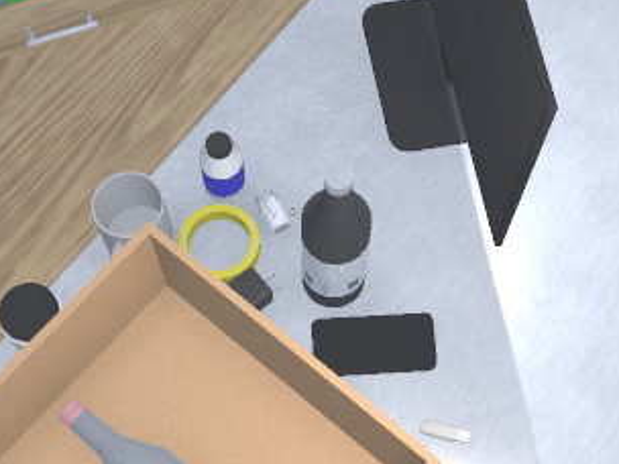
**So how far away from us is the spot at (x=121, y=82) in this picture?**
2.35 metres

**How far from the camera would you say the phone at pixel (x=375, y=344) is?**
1.40 metres

**The spot at (x=74, y=222) closer than the bottle at pixel (x=334, y=239)?**
no

**Which has the larger depth value, the spot at (x=216, y=186) or the spot at (x=330, y=216)?**
the spot at (x=216, y=186)

**How much distance lies between the bottle at pixel (x=334, y=239) and the phone at pixel (x=375, y=344), point to point?**
0.21 metres

**So which is further, the spot at (x=167, y=326) or the spot at (x=139, y=78)?**
the spot at (x=139, y=78)

**depth of the spot at (x=139, y=316)**
1.42 metres

